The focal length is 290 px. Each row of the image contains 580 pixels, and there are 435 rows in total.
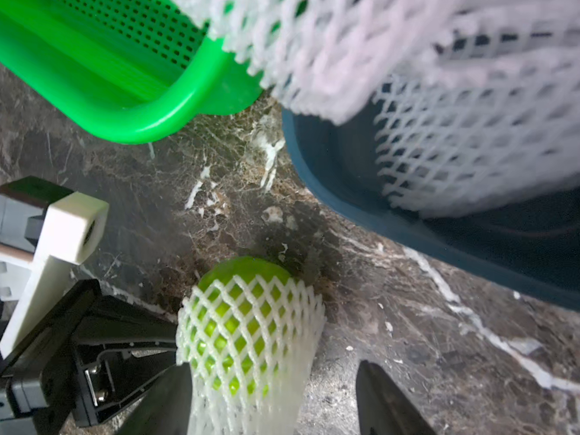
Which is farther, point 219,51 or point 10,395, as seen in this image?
point 10,395

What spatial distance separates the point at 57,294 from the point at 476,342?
0.25 m

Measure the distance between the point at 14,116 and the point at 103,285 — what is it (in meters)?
0.23

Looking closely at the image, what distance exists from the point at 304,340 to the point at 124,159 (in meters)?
0.22

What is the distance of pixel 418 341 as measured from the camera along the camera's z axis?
18.0 centimetres

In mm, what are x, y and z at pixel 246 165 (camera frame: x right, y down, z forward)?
(-33, -36, 216)

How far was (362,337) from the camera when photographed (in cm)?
19.1

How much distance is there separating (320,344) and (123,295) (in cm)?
19.0

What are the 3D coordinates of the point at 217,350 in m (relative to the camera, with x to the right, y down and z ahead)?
(-0.036, 0.061, 0.142)

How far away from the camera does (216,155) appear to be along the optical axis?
0.737ft

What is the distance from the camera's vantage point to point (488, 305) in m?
0.17

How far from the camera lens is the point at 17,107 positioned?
31.8 centimetres

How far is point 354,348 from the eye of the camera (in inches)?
7.59

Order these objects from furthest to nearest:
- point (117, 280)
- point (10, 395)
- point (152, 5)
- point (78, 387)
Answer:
1. point (117, 280)
2. point (152, 5)
3. point (78, 387)
4. point (10, 395)

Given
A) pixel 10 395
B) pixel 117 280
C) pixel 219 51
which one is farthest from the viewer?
pixel 117 280

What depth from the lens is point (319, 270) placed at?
7.85 inches

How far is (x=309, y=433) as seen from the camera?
0.673 feet

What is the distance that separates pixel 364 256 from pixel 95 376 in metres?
0.18

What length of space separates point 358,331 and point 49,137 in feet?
1.18

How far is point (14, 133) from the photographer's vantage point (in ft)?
1.05

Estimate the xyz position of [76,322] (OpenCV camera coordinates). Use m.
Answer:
(-0.132, 0.061, 0.171)

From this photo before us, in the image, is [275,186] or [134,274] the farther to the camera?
[134,274]

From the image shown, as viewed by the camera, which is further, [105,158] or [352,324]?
[105,158]
